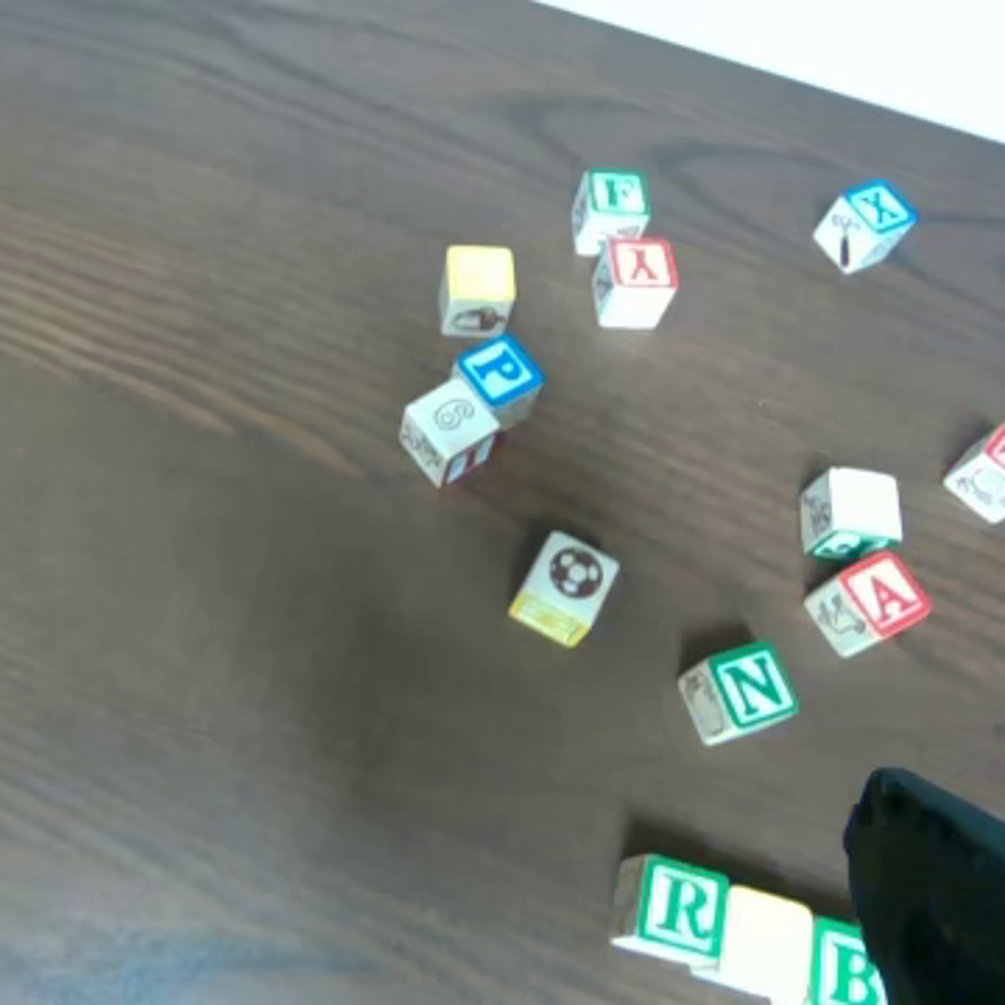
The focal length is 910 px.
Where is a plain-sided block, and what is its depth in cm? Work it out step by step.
Location: (872, 219)
Opposite edges: (838, 199), (890, 250)
Size in the image = sqrt((890 - 838)^2 + (250 - 199)^2) = 73 px
Physical size ≈ 3.7 cm
Depth = focal length * physical size / size in the image = 910 * 3.7 / 73 = 46.1 cm
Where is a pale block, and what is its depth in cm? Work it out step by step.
Location: (481, 266)
Opposite edges: (442, 291), (515, 291)
Size in the image = 515 - 442 = 73 px
Physical size ≈ 3.3 cm
Depth = focal length * physical size / size in the image = 910 * 3.3 / 73 = 41.1 cm
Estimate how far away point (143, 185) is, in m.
0.462
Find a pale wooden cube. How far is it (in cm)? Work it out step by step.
Location: (573, 573)
Opposite edges: (543, 631), (588, 548)
Size in the image = sqrt((588 - 543)^2 + (631 - 548)^2) = 94 px
Physical size ≈ 3.8 cm
Depth = focal length * physical size / size in the image = 910 * 3.8 / 94 = 36.8 cm
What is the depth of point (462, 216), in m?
0.471
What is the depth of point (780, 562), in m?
0.401
